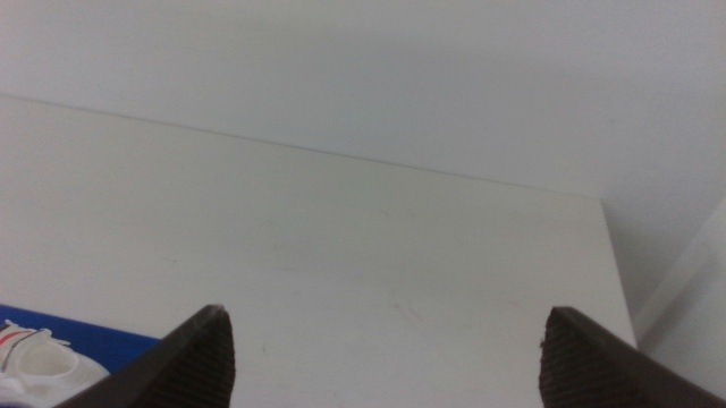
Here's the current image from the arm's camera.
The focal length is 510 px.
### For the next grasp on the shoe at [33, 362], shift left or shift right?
Left!

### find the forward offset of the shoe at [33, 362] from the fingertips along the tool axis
The shoe at [33, 362]: 23 centimetres.

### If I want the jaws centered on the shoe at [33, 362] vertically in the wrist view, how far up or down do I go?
The shoe at [33, 362] is 18 centimetres down.

